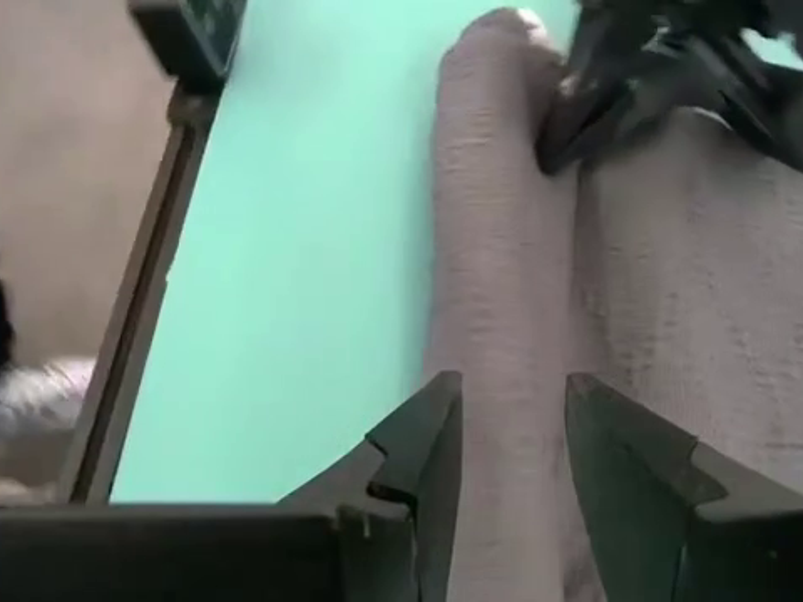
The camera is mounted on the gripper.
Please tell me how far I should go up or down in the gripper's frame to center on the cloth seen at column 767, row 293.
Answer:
down: 2.2 cm
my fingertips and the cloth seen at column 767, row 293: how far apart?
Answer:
roughly 17.7 cm
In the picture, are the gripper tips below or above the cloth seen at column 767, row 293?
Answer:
below
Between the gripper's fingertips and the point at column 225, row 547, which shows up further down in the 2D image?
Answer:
the point at column 225, row 547
